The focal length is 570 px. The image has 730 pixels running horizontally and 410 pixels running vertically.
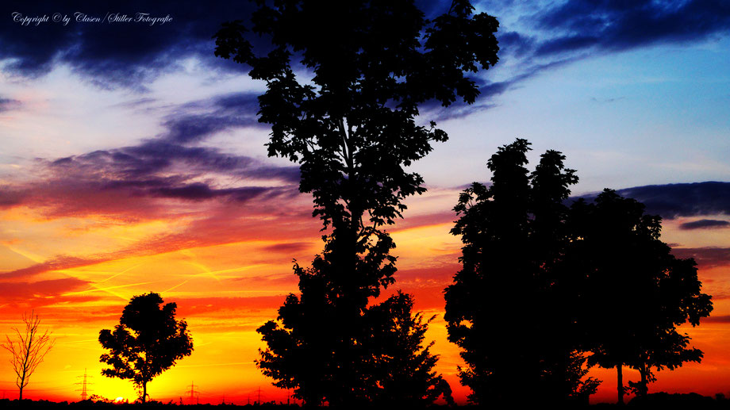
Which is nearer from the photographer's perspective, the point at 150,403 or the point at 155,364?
the point at 150,403

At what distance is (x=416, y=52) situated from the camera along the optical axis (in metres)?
22.6

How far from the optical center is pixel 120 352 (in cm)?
5791

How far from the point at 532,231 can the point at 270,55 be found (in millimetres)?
24736

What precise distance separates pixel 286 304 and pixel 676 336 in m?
37.0

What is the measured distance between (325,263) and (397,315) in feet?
11.9

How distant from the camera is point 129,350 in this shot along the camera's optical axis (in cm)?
5803

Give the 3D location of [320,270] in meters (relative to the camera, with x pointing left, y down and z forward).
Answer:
(1.72, 2.58, 22.47)

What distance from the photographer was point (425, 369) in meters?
39.0

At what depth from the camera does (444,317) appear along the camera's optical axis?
40125 millimetres

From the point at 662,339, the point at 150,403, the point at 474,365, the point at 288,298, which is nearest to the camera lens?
the point at 150,403

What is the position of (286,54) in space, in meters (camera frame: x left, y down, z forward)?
(3.23, -6.16, 23.48)

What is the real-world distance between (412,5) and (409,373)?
84.0 ft

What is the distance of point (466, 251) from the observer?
40719 millimetres

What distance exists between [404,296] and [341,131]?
7096 mm

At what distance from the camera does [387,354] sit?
21984 millimetres

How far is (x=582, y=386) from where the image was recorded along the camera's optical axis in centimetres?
3925

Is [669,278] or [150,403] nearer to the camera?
[150,403]

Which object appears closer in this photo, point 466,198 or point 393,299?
point 393,299

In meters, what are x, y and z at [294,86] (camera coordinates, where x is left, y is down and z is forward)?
(2.85, -4.84, 23.34)

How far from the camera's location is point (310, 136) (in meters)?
23.2

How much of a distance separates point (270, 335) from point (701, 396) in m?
16.3

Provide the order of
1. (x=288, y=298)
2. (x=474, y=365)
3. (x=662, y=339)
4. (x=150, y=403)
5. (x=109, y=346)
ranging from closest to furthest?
(x=150, y=403) → (x=288, y=298) → (x=474, y=365) → (x=662, y=339) → (x=109, y=346)
